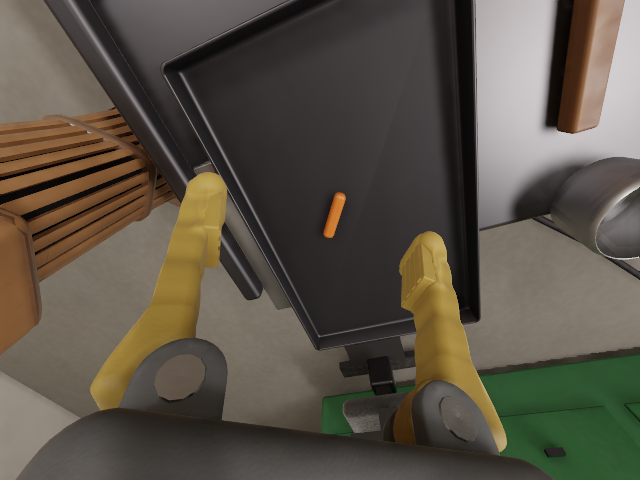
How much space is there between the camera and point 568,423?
1528 mm

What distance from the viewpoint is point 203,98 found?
0.327 metres

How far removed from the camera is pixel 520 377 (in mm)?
1818

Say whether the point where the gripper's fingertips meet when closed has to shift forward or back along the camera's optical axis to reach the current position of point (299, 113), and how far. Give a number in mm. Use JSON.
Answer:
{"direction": "forward", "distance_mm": 196}

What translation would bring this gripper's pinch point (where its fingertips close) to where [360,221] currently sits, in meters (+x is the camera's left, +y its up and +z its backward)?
(-0.067, 0.023, -0.277)

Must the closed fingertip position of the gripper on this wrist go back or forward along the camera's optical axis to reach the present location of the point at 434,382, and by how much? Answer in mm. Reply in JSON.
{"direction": "back", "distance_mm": 70}

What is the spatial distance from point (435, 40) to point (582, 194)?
28.9 cm

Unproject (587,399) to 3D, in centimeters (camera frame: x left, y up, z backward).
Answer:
(-174.3, -103.9, -160.3)

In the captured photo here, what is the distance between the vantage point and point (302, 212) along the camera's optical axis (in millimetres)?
408

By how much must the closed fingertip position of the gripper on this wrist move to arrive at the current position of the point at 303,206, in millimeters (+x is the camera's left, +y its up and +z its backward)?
(28, 47, -267)

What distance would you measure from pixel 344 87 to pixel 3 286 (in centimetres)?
53.1

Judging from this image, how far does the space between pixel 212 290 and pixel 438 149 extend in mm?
1634

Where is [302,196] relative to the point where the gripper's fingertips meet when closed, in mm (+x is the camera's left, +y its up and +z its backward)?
(29, 61, -258)

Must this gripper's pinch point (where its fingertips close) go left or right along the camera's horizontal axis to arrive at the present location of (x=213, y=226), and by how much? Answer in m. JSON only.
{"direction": "left", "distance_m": 0.041}

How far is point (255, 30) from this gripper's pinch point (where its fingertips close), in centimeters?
28.3

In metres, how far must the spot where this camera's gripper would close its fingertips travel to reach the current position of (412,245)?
0.051

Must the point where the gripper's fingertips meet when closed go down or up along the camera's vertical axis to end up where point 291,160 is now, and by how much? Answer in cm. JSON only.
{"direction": "up", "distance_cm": 11.0}

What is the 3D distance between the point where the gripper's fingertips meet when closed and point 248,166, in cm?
28.0

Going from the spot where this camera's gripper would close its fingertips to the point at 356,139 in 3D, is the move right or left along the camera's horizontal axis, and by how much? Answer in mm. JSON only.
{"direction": "right", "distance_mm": 50}

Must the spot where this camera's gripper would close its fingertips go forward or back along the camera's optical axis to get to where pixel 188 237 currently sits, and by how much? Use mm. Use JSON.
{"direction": "back", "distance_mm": 50}
